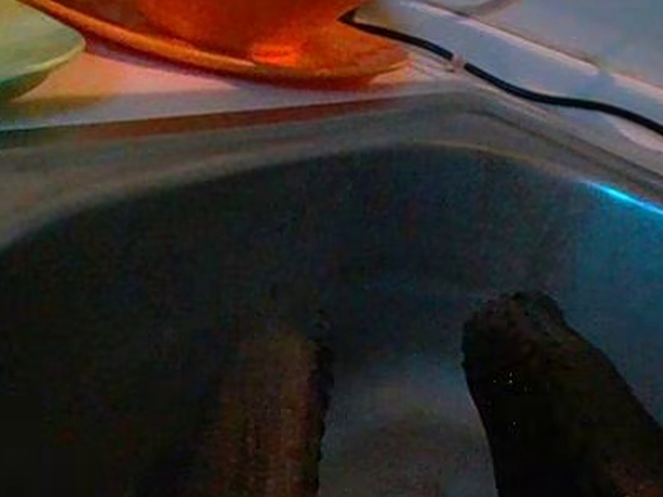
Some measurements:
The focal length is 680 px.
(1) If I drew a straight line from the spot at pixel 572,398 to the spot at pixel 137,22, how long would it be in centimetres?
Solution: Roughly 32.9 cm in a straight line.
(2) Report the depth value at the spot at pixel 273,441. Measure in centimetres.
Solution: 6.6 cm or so.
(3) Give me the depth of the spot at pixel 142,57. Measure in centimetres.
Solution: The depth is 32.0 cm.
